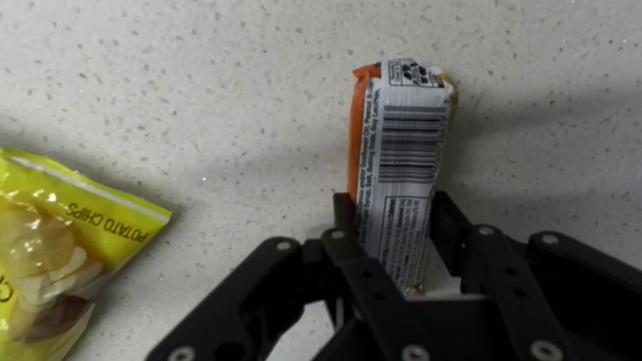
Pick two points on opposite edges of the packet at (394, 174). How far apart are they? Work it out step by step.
Real size ≈ 3.6 cm
Edges: (347, 171), (434, 177)
Apparent size = √((434 − 347)² + (177 − 171)²) = 87 px
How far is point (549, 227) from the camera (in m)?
0.207
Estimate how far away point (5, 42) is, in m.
0.157
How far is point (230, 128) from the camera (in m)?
0.176
